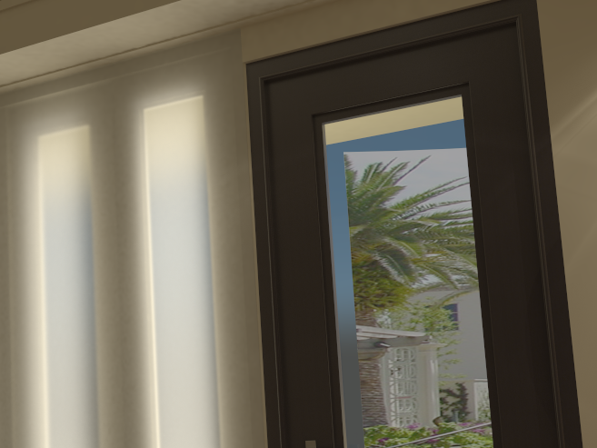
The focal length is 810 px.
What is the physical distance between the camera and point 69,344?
3.07m

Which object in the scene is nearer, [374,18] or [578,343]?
[578,343]

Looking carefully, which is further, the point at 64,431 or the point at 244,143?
the point at 64,431

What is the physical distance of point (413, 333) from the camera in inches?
100

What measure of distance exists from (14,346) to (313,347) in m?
1.29

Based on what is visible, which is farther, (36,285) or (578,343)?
(36,285)

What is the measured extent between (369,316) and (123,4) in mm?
1344

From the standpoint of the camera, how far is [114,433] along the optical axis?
2.93m

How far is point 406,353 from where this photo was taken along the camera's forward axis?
2553 mm

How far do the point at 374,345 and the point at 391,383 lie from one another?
0.13m

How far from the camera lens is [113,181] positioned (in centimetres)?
308

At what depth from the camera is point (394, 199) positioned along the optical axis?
2638mm

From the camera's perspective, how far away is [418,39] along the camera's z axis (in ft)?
8.56

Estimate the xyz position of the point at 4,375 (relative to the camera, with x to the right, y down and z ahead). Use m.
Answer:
(-1.17, 0.61, 3.20)

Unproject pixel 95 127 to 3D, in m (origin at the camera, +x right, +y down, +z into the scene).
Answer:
(-0.78, -0.37, 3.15)

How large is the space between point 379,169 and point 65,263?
1.30 meters

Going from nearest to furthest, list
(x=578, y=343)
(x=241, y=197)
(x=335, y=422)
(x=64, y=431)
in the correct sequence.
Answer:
1. (x=578, y=343)
2. (x=335, y=422)
3. (x=241, y=197)
4. (x=64, y=431)

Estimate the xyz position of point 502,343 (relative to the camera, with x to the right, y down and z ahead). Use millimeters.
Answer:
(612, 359, 2389)

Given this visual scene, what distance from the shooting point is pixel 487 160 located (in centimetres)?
248

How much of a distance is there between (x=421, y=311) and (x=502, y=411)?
1.30 feet

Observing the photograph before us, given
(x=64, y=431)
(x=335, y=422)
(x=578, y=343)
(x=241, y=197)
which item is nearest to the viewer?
(x=578, y=343)

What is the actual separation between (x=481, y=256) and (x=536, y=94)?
51cm

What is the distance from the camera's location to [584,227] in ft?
7.57
